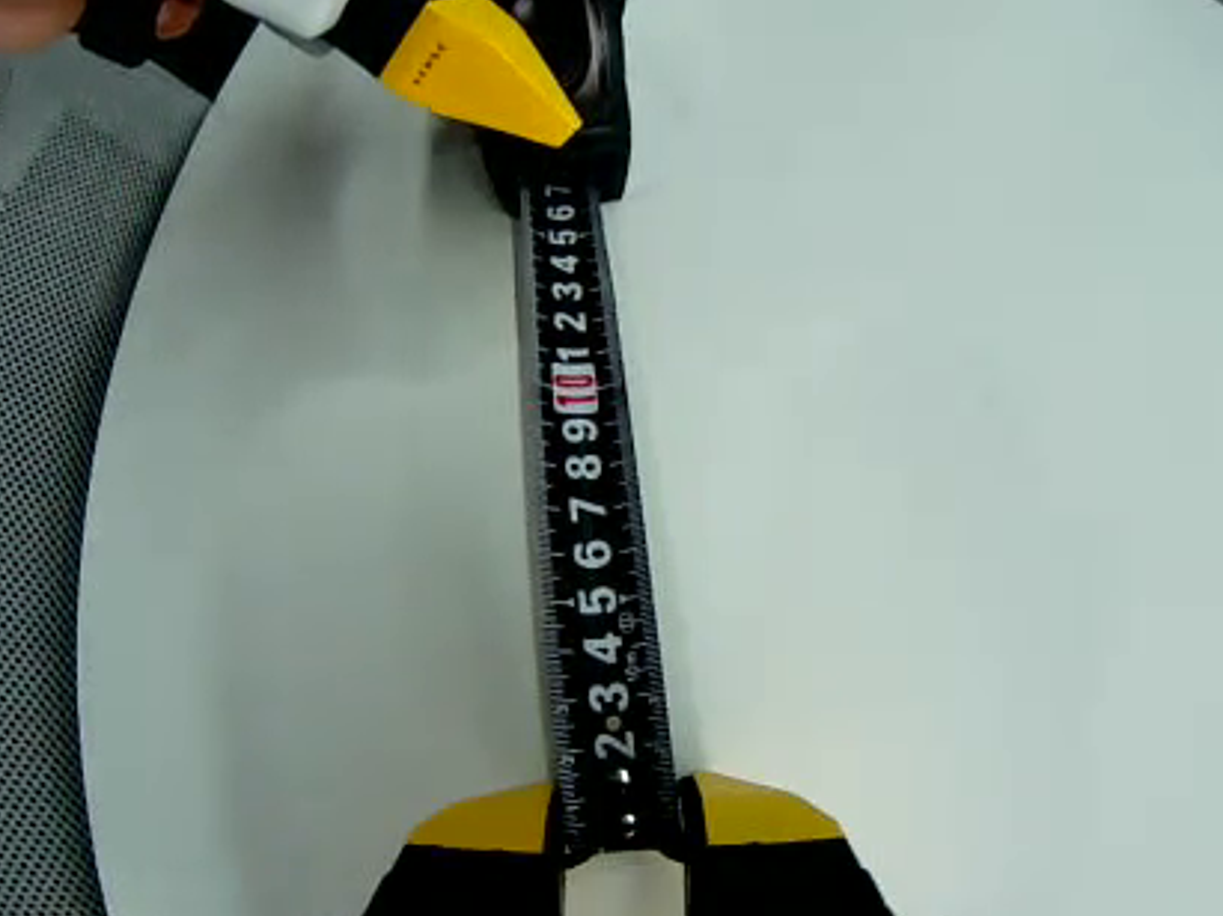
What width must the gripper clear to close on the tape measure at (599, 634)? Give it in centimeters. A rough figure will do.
2
